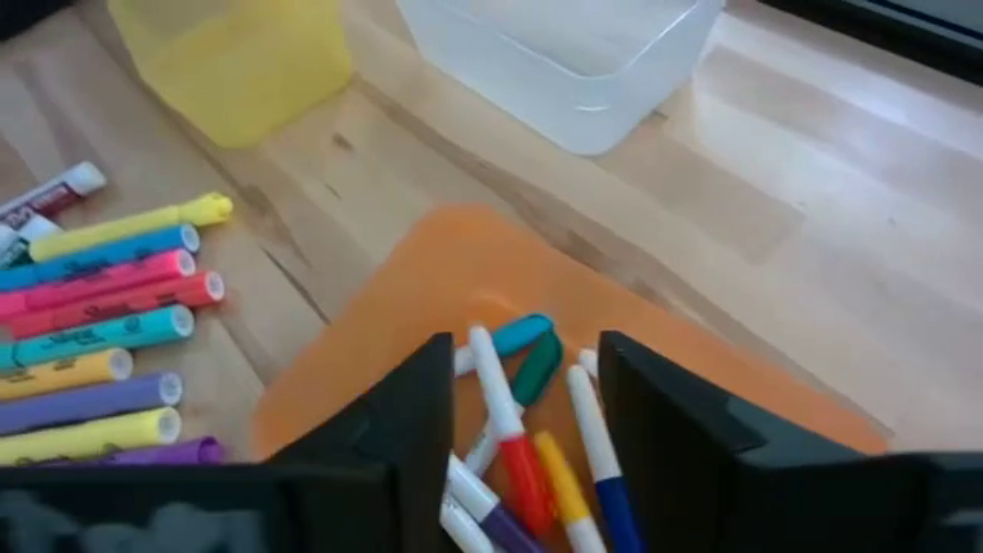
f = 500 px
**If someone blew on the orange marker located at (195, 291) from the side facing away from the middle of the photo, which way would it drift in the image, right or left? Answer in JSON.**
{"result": "right"}

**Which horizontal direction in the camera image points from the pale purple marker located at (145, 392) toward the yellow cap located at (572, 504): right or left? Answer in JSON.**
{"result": "right"}

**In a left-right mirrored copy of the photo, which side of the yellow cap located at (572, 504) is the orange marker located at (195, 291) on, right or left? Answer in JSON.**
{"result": "right"}

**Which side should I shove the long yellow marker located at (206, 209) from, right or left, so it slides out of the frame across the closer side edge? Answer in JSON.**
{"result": "right"}

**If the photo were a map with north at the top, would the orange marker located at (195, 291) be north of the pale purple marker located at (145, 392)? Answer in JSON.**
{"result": "yes"}

